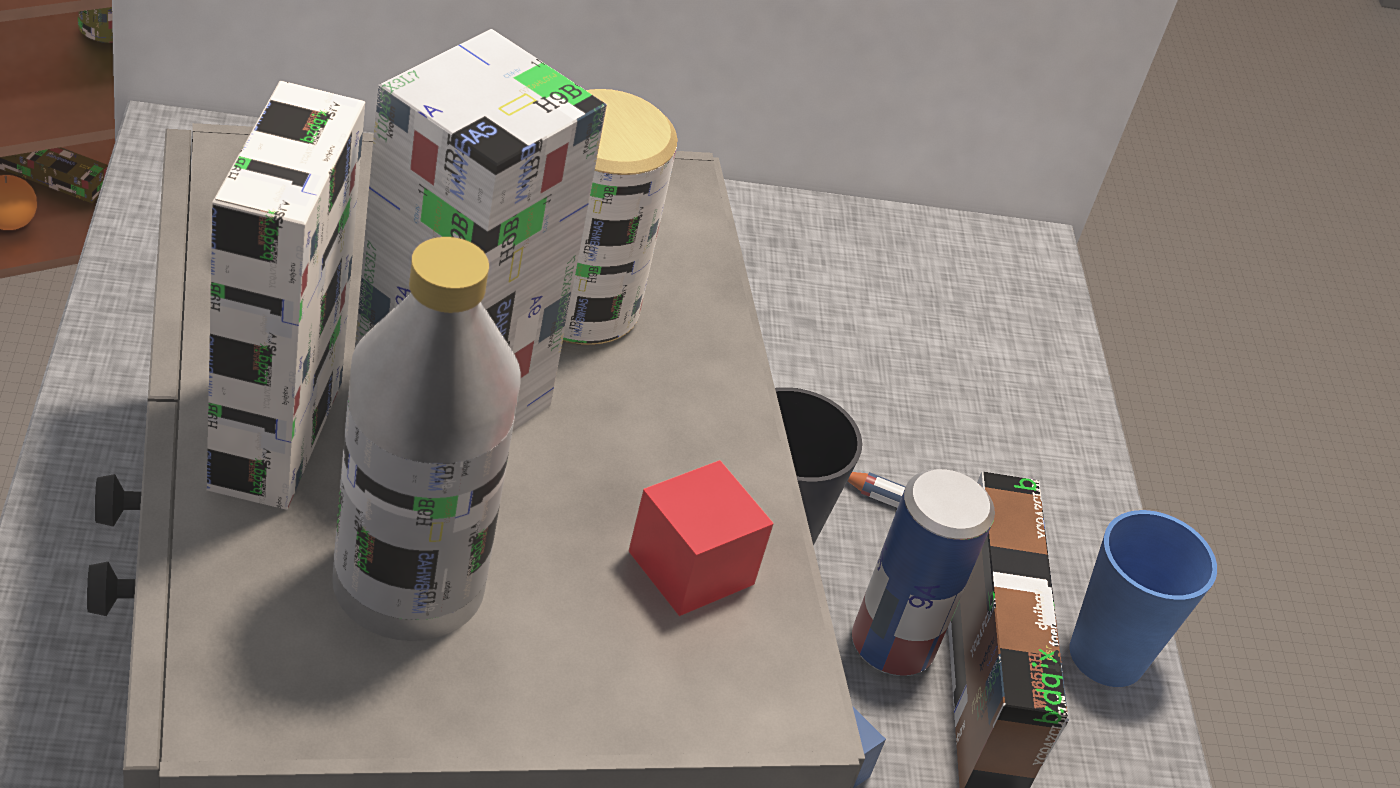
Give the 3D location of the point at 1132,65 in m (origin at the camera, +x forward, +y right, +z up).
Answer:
(1.454, 0.317, 0.241)

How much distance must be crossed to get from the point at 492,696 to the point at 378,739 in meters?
0.055

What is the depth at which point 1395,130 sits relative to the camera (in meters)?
3.345

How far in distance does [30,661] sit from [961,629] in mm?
537

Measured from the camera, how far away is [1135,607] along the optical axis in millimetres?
1161

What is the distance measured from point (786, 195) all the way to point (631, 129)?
21.65 inches

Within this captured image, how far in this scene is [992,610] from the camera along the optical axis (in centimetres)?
113.4

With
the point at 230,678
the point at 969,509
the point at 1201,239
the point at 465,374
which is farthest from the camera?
the point at 1201,239

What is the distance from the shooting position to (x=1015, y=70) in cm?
145.5

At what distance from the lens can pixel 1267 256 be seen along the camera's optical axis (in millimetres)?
3019

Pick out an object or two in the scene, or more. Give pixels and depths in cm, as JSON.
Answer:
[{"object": "block", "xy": [699, 537], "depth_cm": 89.6}]

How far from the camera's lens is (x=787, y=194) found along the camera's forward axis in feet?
4.973

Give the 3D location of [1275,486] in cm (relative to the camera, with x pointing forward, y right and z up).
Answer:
(264.9, 76.9, -12.4)

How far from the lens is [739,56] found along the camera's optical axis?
1440 millimetres

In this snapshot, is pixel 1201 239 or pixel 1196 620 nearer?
pixel 1196 620

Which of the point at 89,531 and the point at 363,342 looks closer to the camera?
the point at 363,342

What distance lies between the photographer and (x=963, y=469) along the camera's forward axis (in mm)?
1335

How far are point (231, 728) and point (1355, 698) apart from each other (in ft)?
6.143
